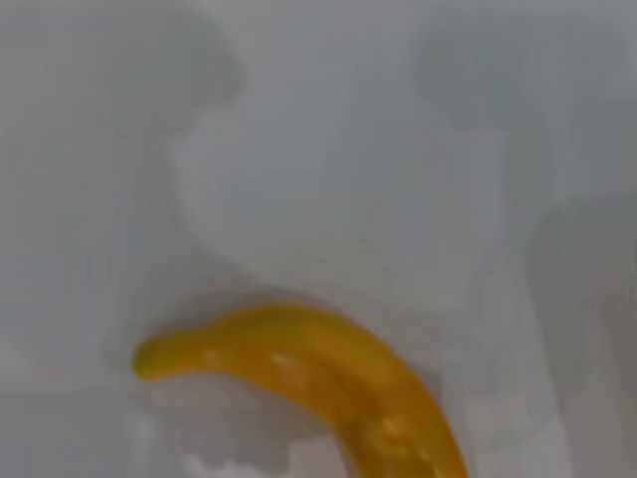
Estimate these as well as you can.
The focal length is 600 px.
What is the distance between the camera and the point at <328, 398>?
A. 21 cm B. 85 cm C. 169 cm D. 42 cm

A. 21 cm

depth from camera for the banana seen at <328, 373>
A. 44 cm B. 93 cm C. 21 cm

C. 21 cm

Quick one: depth of the point at <496, 429>?
A. 25 cm B. 54 cm C. 116 cm D. 12 cm

A. 25 cm

In this photo, does the point at <490, 221> lie less than 60 cm from the point the shot was taken from?
A. No B. Yes

B. Yes

Which one is farther, camera-wise: the point at <136, 362> or the point at <530, 363>?
A. the point at <530, 363> B. the point at <136, 362>

A. the point at <530, 363>

Checking: how far is the point at <279, 327> from my camera right now?
A. 36 cm B. 62 cm C. 21 cm

C. 21 cm

